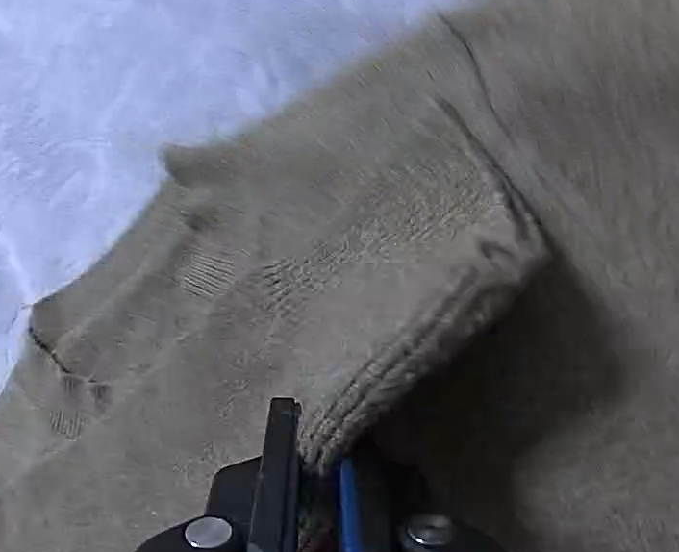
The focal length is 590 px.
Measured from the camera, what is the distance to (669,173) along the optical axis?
111 mm

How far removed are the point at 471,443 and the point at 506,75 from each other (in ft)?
0.286

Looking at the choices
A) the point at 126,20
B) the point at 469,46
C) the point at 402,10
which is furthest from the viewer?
the point at 126,20

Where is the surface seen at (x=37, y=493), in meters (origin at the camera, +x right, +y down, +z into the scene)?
(-0.135, 0.099, 0.231)

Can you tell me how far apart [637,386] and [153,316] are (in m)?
0.167

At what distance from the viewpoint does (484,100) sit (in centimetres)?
13.9

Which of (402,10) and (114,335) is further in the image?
(114,335)

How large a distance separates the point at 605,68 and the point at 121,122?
243mm

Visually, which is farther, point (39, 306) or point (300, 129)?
point (39, 306)

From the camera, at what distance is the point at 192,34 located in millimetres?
256

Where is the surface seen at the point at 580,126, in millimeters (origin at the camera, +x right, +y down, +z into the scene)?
(55, -33, 124)

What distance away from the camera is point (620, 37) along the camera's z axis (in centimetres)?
11.7

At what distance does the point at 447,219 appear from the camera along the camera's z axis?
138mm

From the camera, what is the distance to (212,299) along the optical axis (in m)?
0.193

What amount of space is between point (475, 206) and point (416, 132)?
0.097ft

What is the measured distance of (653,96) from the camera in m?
0.113

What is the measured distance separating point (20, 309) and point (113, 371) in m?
0.144

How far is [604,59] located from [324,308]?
9.4 cm

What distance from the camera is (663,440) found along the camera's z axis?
0.340 ft

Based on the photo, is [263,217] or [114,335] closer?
[263,217]

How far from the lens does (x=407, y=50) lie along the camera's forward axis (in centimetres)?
15.5

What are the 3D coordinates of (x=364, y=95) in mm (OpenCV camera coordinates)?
(7, -51, 163)

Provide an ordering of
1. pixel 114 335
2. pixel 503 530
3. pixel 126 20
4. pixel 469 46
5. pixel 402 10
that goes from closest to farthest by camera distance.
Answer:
1. pixel 503 530
2. pixel 469 46
3. pixel 402 10
4. pixel 114 335
5. pixel 126 20
